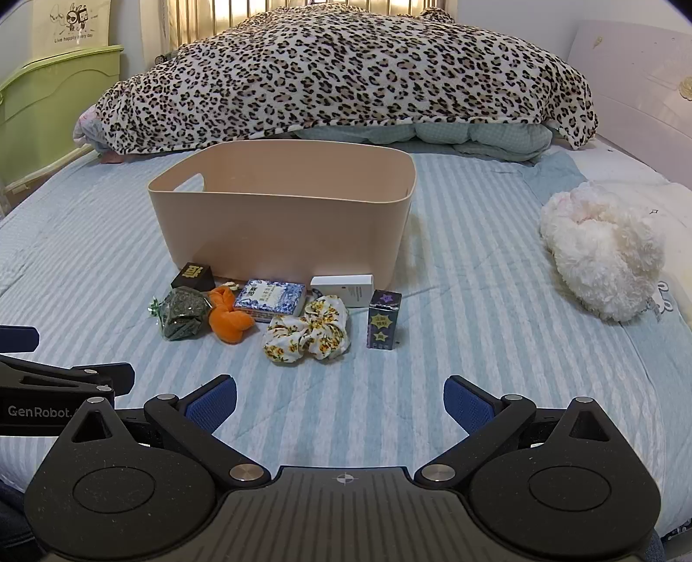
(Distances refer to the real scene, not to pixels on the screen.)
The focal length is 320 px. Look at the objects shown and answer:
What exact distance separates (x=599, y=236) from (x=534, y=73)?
1.727 feet

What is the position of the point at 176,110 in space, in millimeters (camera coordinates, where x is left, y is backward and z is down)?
(439, -679, -455)

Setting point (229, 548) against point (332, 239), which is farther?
point (332, 239)

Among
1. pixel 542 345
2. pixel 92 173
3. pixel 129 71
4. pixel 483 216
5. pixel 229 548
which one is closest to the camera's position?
pixel 229 548

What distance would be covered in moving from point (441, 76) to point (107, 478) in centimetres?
79.1

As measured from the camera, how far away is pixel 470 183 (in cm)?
57.5

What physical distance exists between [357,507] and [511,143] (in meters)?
0.85

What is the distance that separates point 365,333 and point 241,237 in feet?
0.48

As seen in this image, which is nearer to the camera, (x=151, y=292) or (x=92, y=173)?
(x=151, y=292)

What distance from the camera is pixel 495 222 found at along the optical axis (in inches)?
18.10

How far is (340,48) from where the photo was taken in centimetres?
59.4

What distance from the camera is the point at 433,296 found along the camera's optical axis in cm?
33.0

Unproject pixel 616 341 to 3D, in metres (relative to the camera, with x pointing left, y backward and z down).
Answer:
(-0.312, -0.272, 0.063)

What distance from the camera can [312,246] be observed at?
0.953 ft

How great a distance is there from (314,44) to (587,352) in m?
0.77

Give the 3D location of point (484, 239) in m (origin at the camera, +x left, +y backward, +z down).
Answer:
(-0.190, -0.417, -0.060)

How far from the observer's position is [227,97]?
653 millimetres

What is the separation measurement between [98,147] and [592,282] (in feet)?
4.24

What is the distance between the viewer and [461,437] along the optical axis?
0.21m

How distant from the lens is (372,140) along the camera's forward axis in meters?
0.75

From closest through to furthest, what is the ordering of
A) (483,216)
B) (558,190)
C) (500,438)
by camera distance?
(500,438)
(483,216)
(558,190)

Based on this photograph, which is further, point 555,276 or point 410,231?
point 410,231

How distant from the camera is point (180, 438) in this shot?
0.06 meters
